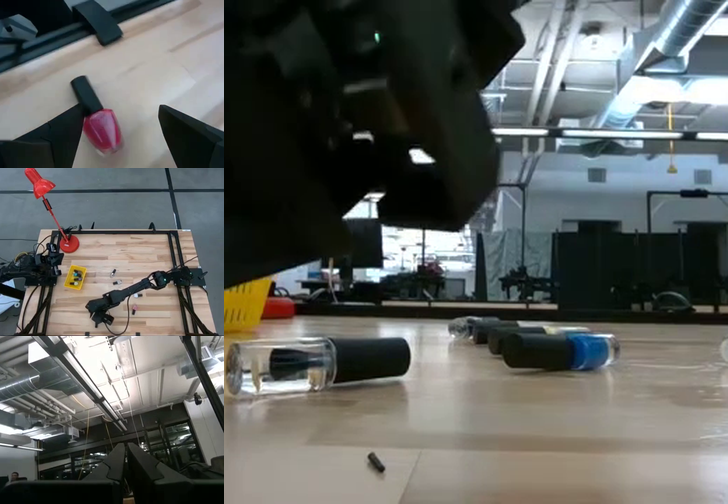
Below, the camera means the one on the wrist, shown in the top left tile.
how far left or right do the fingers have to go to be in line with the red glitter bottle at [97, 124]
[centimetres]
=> Left by 1.8 cm.
